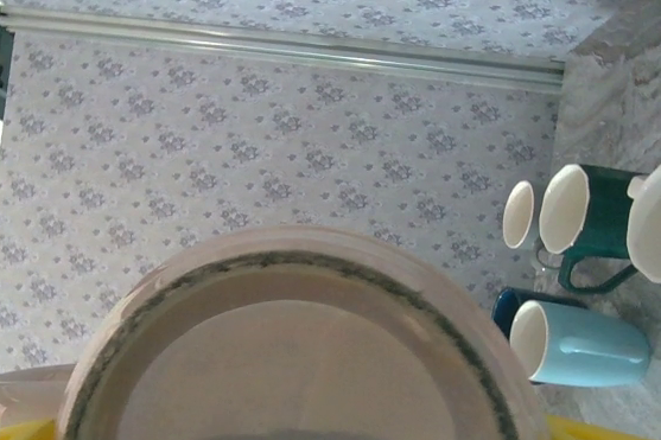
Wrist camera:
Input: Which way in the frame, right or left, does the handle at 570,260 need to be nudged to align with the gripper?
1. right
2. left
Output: 2.
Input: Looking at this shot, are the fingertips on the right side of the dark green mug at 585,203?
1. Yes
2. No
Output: 2.
